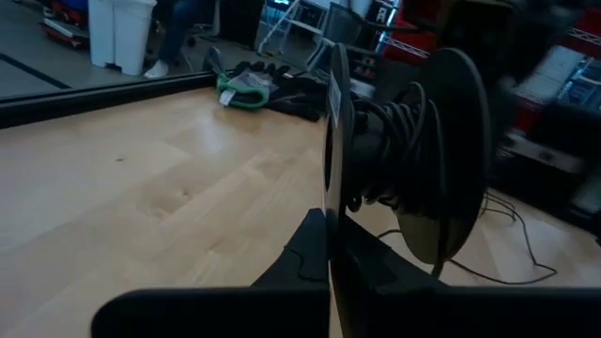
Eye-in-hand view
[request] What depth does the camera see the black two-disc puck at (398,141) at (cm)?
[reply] 11cm
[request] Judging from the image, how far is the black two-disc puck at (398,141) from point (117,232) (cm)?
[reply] 20cm
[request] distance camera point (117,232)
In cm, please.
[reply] 21cm
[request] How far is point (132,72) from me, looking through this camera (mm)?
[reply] 2455mm
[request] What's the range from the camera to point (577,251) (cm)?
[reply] 45cm
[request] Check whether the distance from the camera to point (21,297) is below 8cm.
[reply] no
